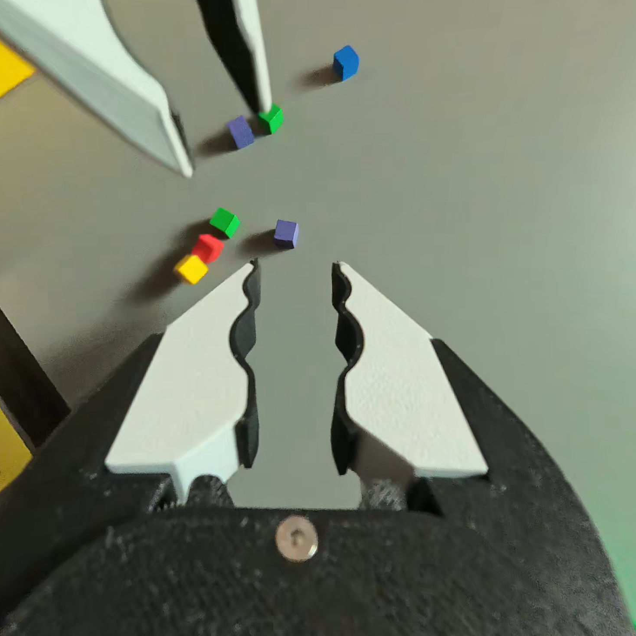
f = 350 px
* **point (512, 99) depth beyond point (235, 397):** 10.6 centimeters
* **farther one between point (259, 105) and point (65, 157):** Point (65, 157)
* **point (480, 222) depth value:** 17.6 centimeters
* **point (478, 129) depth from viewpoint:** 18.1 centimeters
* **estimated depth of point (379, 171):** 18.0 centimeters
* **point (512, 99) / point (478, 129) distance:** 2.4 centimeters
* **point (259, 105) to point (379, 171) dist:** 8.5 centimeters
